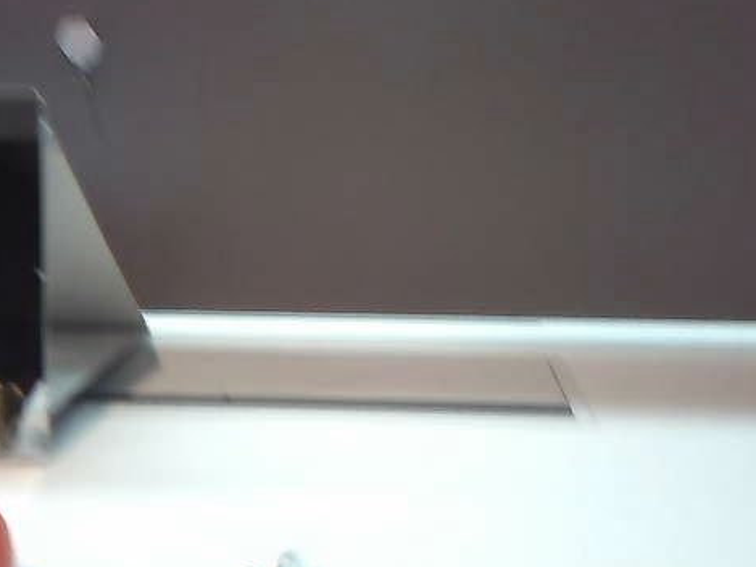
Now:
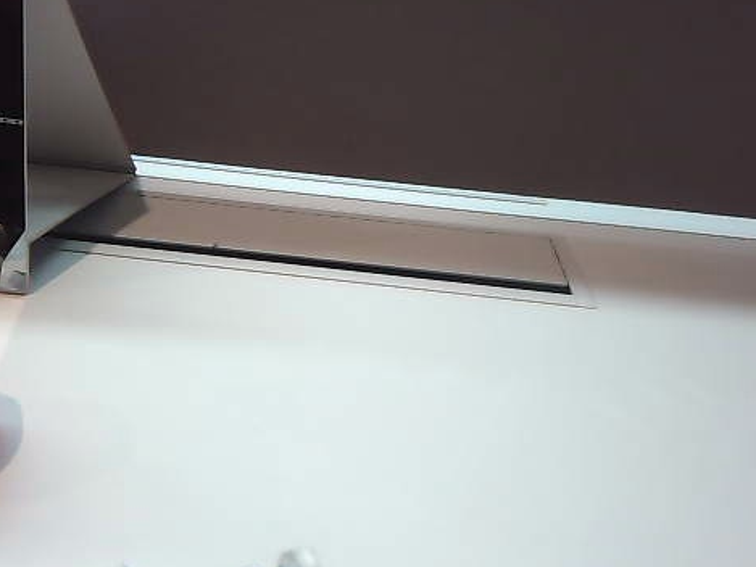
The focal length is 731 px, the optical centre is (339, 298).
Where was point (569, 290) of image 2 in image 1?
[570, 410]
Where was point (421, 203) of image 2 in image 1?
[423, 334]
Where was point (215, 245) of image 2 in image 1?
[227, 394]
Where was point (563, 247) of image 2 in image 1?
[561, 367]
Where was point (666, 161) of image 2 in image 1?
[652, 277]
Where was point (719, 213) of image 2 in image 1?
[712, 321]
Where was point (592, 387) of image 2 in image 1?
[604, 513]
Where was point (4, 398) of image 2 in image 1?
out of view
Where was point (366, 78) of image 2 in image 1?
[359, 223]
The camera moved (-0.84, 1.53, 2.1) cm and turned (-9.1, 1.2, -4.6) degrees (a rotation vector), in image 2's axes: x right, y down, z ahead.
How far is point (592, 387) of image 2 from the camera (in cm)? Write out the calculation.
Match in image 1: (604, 513)
Lens distortion: small
With the camera's turn undone = (604, 513) rotated by (9.1, -1.2, 4.6) degrees = (565, 409)
Shift in x = 565 - 592 = -27 px
Pixels from centre = 565 - 339 = 226 px
Depth = (focal length × move right - pixels from centre × move ahead) / shift = (731 × (-0.84) - 226 × 2.1) / (-27) = (-614.04 - 474.6) / (-27) = -1088.64 / (-27) = 40.3 cm
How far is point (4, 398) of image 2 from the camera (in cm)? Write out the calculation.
Match in image 1: out of view, so can't triangulate
Estimated depth ≈ 35.5 cm
